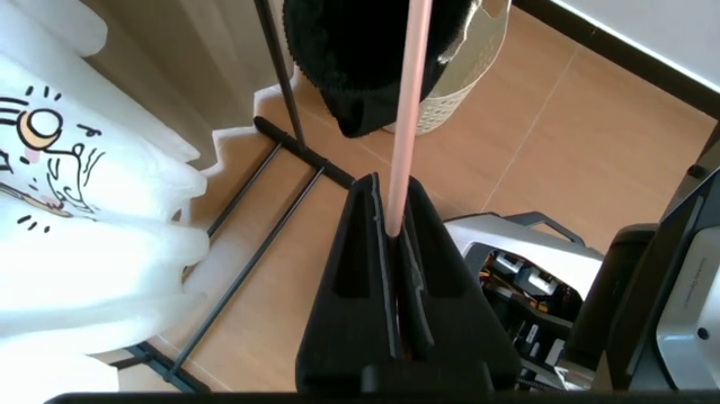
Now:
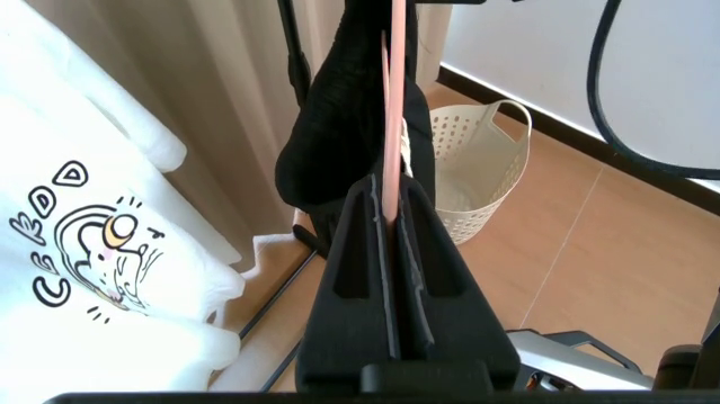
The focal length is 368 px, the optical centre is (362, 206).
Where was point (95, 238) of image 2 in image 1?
[9, 138]
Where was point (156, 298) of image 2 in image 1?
[104, 202]
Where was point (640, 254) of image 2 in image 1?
[600, 139]
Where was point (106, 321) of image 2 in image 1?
[46, 230]
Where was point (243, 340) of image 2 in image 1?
[213, 236]
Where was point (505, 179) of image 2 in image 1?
[478, 61]
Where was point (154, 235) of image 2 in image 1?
[88, 133]
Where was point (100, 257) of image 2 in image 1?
[23, 160]
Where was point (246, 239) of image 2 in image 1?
[203, 134]
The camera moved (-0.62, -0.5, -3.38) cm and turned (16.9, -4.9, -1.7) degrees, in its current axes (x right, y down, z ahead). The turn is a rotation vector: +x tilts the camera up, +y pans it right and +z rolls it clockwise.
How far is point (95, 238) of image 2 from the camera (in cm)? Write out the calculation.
Same point in image 1: (9, 138)
Lens distortion: too large to triangulate
Depth ~ 46.2 cm
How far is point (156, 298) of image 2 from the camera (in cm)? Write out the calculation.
Same point in image 1: (104, 202)
Lens distortion: small
Without the rotation = (104, 202) rotated by (-16.9, 4.9, 1.7) degrees = (139, 303)
Parallax in x = 139 - 156 = -17 px
Pixels from centre = 139 - 362 = -223 px
Depth = (focal length * move right - pixels from centre * move ahead) / parallax = (368 * (-0.62) - (-223) * (-3.38)) / (-17) = (-228.16 - 753.74) / (-17) = -981.9 / (-17) = 57.8 cm
